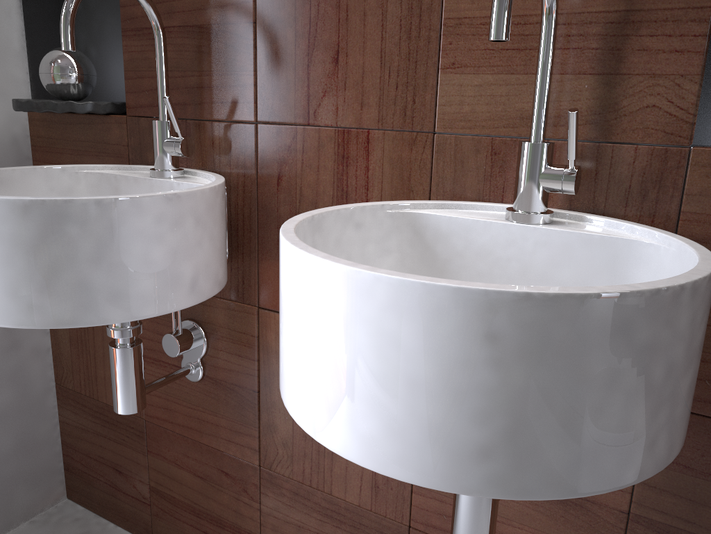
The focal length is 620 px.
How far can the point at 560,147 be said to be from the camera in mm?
770

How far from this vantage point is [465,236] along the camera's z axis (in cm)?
77

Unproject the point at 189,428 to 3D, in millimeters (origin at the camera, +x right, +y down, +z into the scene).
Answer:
(-338, 328, 1251)

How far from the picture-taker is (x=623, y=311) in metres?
0.44

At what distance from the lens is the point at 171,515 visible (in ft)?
4.41

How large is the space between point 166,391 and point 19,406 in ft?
1.35

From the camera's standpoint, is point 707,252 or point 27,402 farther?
point 27,402

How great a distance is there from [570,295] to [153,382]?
0.88 m

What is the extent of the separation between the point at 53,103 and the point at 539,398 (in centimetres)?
105

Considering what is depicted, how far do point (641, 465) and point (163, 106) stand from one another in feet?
2.89

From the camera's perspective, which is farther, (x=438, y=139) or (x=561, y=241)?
(x=438, y=139)

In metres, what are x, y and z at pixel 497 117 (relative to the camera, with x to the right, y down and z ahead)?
(0.19, -0.19, 0.80)

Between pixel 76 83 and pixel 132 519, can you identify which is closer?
pixel 76 83

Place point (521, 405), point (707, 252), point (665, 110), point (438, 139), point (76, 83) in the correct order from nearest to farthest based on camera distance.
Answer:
point (521, 405)
point (707, 252)
point (665, 110)
point (438, 139)
point (76, 83)

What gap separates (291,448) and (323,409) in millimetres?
632

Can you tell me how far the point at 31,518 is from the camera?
148cm

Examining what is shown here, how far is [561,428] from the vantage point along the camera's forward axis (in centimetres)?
45

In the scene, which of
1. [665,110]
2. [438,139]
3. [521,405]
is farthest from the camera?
[438,139]

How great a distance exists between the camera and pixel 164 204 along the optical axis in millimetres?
812

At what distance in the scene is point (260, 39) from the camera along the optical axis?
97 cm

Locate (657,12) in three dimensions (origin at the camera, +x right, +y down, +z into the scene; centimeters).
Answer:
(34, -28, 69)

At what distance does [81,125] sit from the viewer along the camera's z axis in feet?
4.05

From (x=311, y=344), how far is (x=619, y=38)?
1.67 feet
